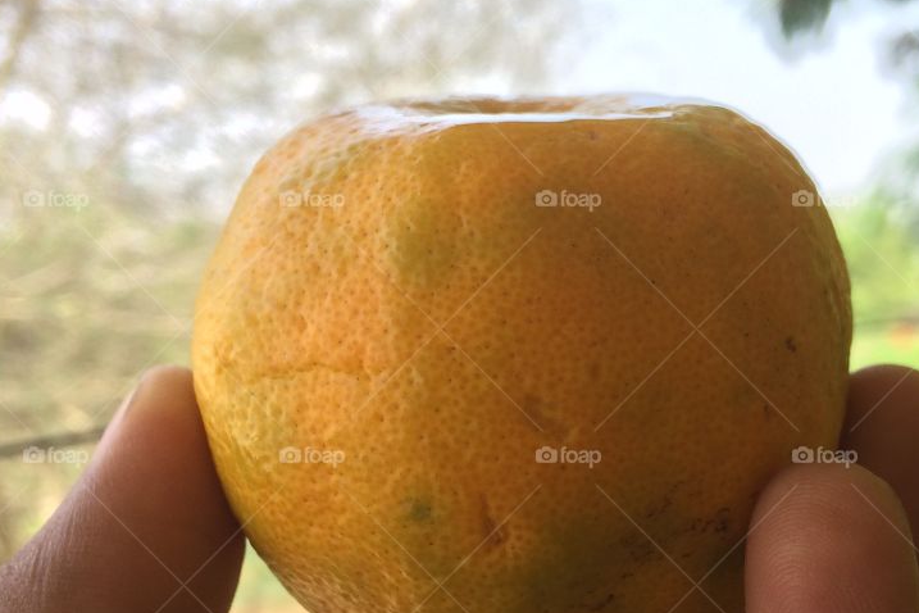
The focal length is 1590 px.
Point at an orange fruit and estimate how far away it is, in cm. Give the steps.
Location: (523, 373)
Opposite edges: (208, 432), (847, 309)
Size in pixels = √((847 − 208)² + (432 − 309)²) = 651 px
Actual size ≈ 6.9 cm
Distance from the camera = focal length × actual size / size in pixels = 1590 × 6.9 / 651 = 16.9 cm
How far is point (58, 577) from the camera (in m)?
0.18
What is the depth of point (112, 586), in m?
0.18
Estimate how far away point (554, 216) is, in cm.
16.7
